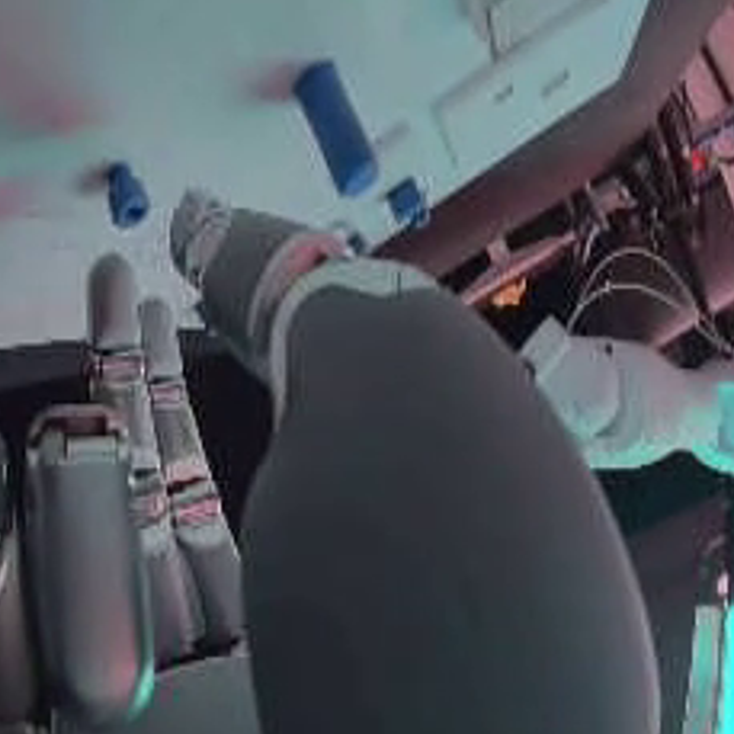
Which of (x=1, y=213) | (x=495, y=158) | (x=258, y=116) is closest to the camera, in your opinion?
(x=1, y=213)

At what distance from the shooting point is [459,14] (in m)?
0.170

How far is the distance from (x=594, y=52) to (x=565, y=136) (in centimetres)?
15.3

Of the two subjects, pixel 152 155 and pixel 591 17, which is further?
pixel 591 17

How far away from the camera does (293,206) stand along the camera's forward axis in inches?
9.76

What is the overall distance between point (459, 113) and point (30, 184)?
221mm

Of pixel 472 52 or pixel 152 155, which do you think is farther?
pixel 472 52

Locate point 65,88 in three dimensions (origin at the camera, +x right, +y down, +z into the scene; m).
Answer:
(-0.084, -0.069, 0.096)

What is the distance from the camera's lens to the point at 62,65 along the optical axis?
90mm

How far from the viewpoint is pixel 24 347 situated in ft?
0.628

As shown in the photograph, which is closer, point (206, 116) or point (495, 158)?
point (206, 116)

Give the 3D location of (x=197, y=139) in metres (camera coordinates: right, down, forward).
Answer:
(-0.064, -0.073, 0.153)

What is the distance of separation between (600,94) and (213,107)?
14.23 inches

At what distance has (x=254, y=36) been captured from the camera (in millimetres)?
127

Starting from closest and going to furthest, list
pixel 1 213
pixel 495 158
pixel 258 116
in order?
1. pixel 1 213
2. pixel 258 116
3. pixel 495 158

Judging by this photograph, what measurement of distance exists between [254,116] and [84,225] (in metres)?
0.080

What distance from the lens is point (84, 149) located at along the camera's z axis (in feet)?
0.392

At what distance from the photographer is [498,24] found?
0.154 meters

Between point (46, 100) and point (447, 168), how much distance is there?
0.902 feet

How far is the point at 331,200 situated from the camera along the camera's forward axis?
26.5 centimetres

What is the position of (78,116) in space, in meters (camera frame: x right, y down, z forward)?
(-0.087, -0.066, 0.107)

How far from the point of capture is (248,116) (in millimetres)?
160

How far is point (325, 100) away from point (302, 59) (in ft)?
0.079
